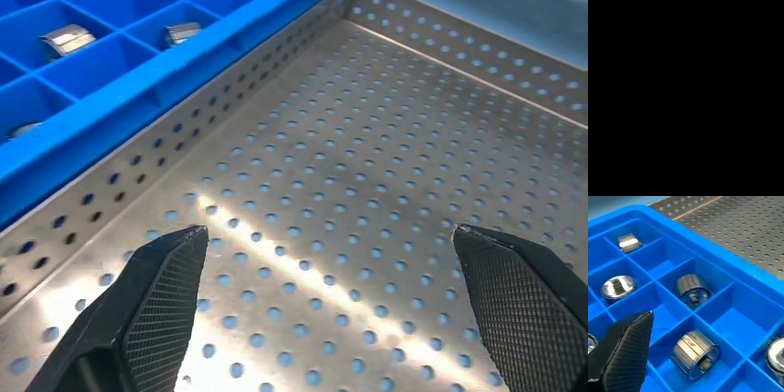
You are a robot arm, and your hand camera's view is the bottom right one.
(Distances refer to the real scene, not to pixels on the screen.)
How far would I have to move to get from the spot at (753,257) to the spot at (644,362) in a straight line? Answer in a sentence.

The 3D distance between the spot at (753,257) and the spot at (644,362) comes to 26.2 centimeters.

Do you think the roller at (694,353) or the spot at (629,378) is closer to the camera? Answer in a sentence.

The nearer to the camera, of the roller at (694,353) and the spot at (629,378), is the spot at (629,378).

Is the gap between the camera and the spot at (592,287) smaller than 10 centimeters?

No.

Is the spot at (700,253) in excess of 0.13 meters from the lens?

Yes.

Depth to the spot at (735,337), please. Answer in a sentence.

Along the camera's viewing axis, the spot at (735,337) is 20.6 centimeters out.

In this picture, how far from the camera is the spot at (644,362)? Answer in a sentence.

The range from the camera to the spot at (644,362) is 9.4 centimeters.

